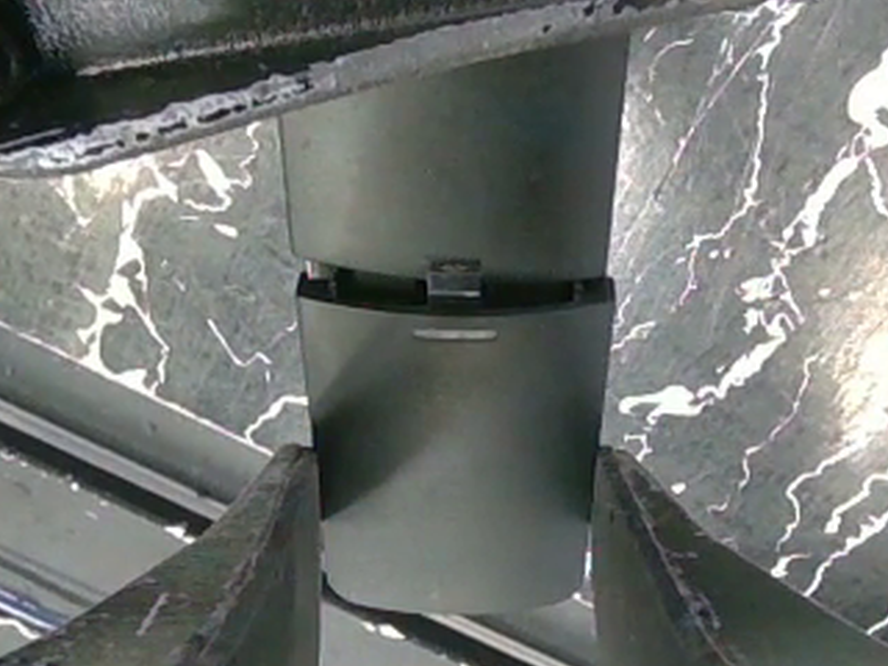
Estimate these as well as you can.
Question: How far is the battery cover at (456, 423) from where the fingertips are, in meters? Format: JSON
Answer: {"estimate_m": 0.013}

